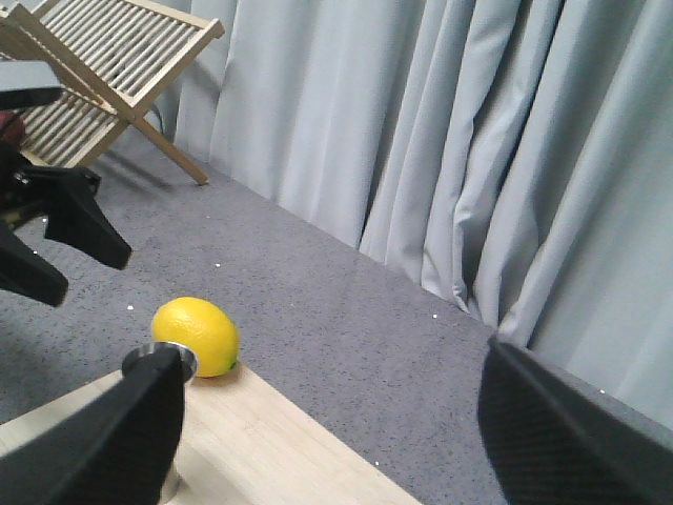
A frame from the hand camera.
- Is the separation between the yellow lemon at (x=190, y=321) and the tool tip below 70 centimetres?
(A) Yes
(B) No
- A
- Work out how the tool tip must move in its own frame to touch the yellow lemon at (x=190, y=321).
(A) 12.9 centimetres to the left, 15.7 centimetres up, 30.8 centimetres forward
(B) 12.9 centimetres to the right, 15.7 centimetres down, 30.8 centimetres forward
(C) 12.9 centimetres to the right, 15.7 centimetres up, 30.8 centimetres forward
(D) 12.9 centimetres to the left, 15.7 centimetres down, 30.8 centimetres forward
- D
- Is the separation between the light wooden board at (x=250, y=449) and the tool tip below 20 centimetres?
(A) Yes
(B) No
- B
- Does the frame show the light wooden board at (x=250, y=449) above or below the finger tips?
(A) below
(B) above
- A
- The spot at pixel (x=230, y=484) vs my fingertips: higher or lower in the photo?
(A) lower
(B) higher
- A
